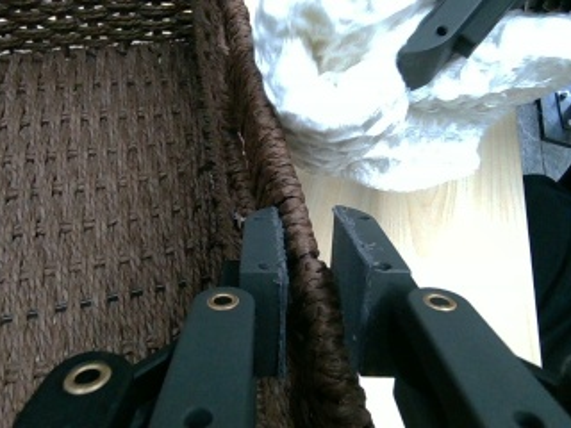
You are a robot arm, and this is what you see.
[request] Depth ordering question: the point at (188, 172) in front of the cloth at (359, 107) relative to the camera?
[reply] No.
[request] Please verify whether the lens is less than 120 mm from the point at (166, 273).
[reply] No.
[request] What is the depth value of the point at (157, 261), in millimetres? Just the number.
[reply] 207
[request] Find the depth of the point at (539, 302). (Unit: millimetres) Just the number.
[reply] 321
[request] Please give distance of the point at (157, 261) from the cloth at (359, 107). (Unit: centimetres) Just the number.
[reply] 14.2
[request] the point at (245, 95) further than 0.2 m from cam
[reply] No.
